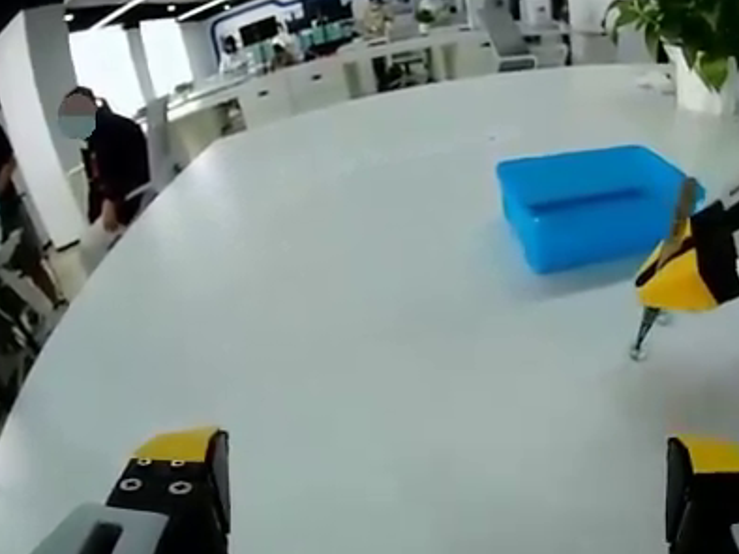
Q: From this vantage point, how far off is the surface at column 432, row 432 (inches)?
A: Depth: 8.7in.
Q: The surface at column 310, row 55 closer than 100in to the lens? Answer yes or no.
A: no
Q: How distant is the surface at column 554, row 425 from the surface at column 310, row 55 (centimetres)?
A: My estimate is 532.9cm.
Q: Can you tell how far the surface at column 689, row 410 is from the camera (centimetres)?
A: I'd estimate 16.7cm.
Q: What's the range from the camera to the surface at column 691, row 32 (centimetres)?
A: It's about 40.7cm away.
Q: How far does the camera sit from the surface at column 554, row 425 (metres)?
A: Close to 0.197m.
